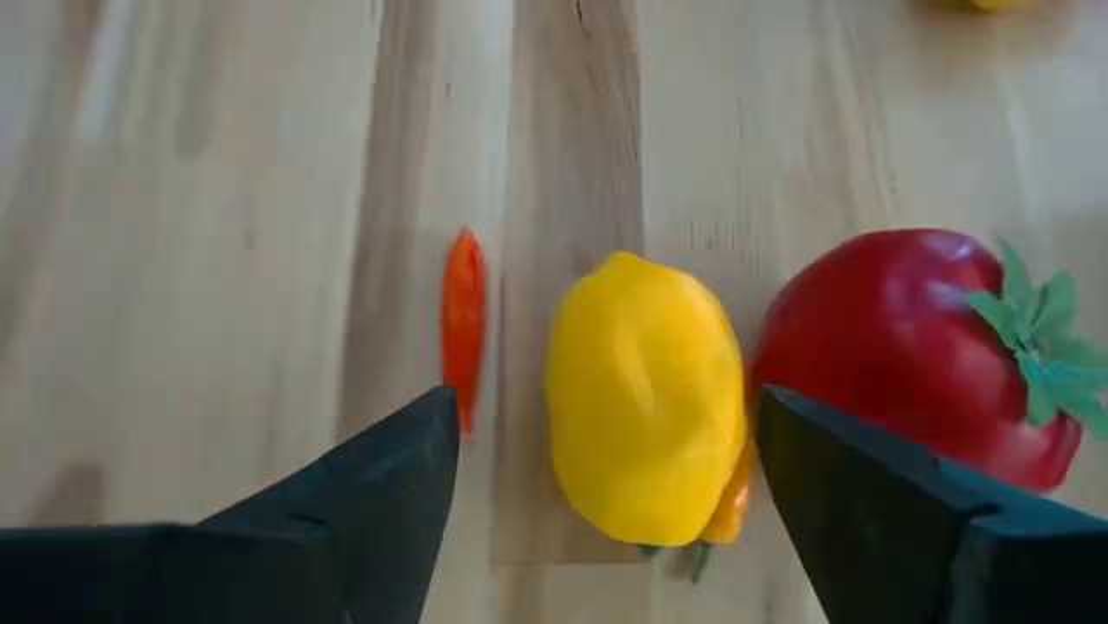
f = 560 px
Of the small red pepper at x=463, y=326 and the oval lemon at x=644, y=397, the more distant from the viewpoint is the small red pepper.
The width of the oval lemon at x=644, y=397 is 0.04 m.
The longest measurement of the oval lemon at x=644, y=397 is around 0.07 m.
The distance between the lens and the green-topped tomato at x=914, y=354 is 0.11 m.
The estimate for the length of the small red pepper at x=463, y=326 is 0.06 m.
